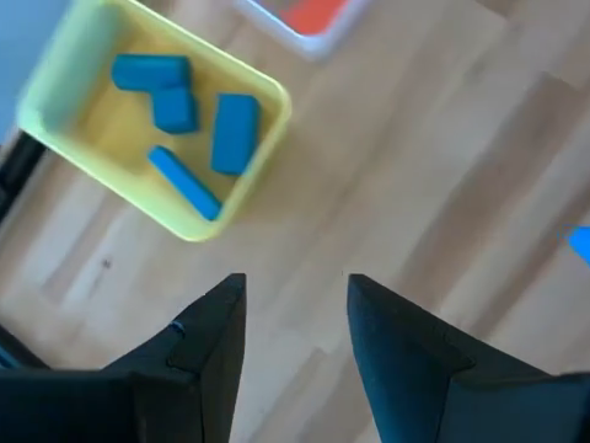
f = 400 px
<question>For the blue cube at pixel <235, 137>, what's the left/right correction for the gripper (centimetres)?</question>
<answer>3.5 cm to the left.</answer>
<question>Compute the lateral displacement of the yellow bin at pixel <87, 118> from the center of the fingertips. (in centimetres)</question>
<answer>Roughly 17.3 cm to the left for the yellow bin at pixel <87, 118>.</answer>
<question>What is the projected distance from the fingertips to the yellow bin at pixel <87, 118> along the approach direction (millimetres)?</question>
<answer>271 mm or so.</answer>
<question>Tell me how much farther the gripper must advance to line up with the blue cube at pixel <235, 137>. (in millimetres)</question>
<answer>Roughly 212 mm ahead of the tips.</answer>
